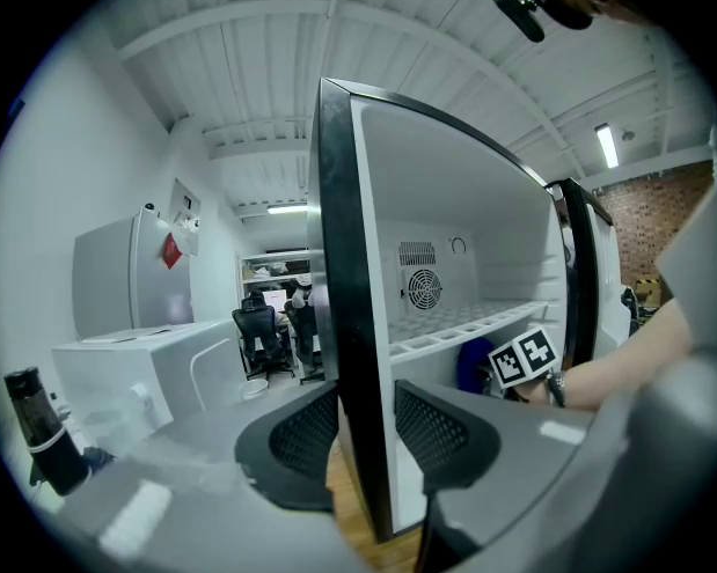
The z-distance from the camera to pixel [338, 222] is 10.3 centimeters.
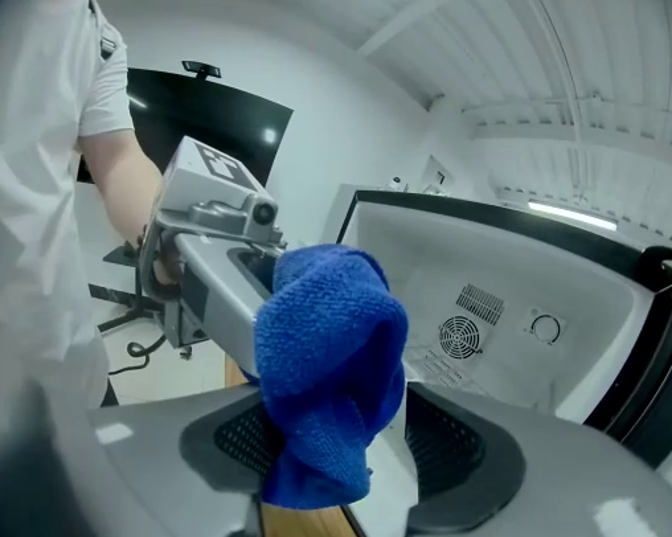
The z-distance from the camera to pixel [466, 139] is 186.5 centimeters.
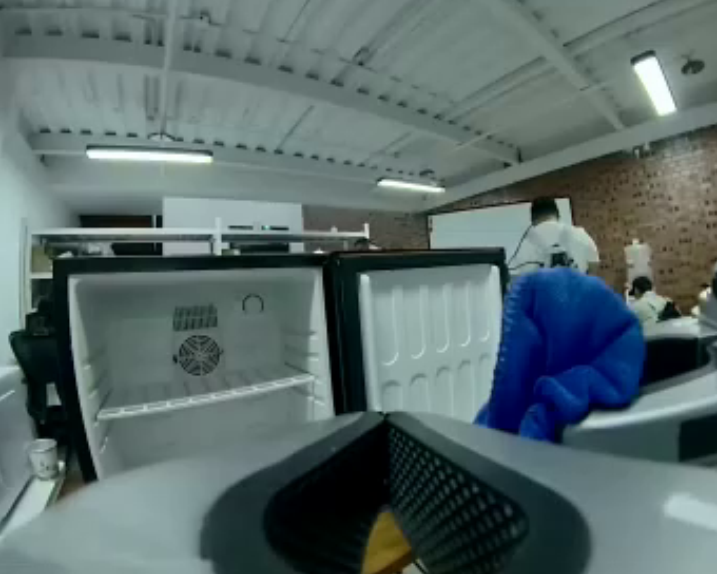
The z-distance from the camera to pixel [133, 349] is 55.2 centimeters.
